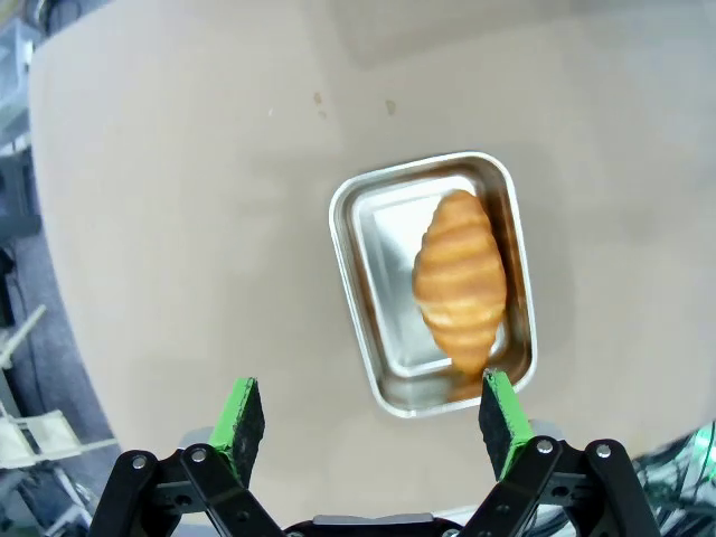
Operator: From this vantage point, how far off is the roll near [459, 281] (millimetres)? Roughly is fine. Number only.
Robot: 285
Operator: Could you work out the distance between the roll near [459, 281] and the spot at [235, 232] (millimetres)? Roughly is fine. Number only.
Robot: 186
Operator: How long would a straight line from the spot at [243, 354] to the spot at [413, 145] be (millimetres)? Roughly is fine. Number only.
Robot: 233
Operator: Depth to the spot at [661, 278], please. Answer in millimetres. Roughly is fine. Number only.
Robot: 311
